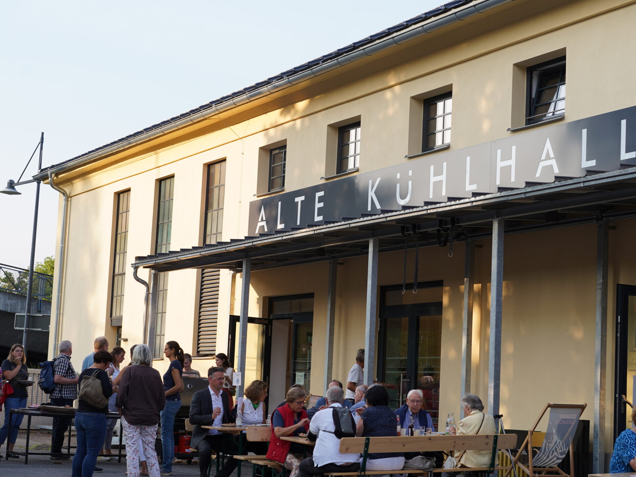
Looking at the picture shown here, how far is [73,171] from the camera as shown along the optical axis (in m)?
23.8

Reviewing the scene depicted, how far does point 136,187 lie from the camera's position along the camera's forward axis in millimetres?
21383

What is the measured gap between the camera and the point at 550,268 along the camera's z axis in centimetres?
1185

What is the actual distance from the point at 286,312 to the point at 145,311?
3.34 metres

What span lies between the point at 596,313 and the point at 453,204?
249 centimetres

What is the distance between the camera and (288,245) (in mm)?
13457

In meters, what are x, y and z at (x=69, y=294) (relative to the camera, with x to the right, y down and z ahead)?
(-6.53, 1.47, 23.67)

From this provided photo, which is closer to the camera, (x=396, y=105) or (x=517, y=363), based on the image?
(x=517, y=363)

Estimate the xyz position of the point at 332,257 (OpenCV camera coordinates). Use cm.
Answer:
(24, 32, 1525)

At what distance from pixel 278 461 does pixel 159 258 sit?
6808 millimetres

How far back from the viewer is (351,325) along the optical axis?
15.1 metres

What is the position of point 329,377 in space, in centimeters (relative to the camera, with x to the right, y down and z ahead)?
(20, 236, 1538)

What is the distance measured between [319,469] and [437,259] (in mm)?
5633

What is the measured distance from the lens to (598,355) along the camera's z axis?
1084 centimetres

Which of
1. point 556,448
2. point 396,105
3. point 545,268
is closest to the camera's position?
point 556,448

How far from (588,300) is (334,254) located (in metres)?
4.90

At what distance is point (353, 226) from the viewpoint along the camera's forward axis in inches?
448

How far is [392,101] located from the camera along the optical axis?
14.7 m

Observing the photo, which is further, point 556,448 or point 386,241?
point 386,241

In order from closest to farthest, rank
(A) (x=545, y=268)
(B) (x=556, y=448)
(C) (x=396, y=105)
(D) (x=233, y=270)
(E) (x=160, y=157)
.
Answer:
(B) (x=556, y=448)
(A) (x=545, y=268)
(C) (x=396, y=105)
(D) (x=233, y=270)
(E) (x=160, y=157)

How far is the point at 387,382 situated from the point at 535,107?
5022 millimetres

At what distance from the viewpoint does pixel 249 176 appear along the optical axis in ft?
57.9

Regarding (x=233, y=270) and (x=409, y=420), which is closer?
(x=409, y=420)
